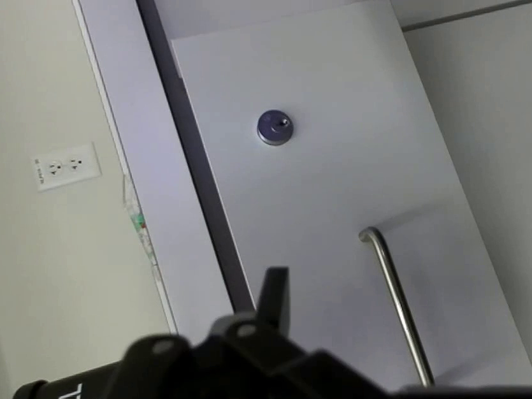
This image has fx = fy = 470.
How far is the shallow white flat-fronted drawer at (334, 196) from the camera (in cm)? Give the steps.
Actual size ≈ 16.0 cm
Edge pixels: (232, 236), (448, 152)
Apparent size = sqrt((448 - 232)^2 + (236 - 152)^2) = 232 px
Distance from the camera = focal length * actual size / apparent size = 470 * 16.0 / 232 = 32.4 cm
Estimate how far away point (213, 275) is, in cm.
30.7
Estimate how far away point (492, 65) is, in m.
0.42
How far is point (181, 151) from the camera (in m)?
0.32
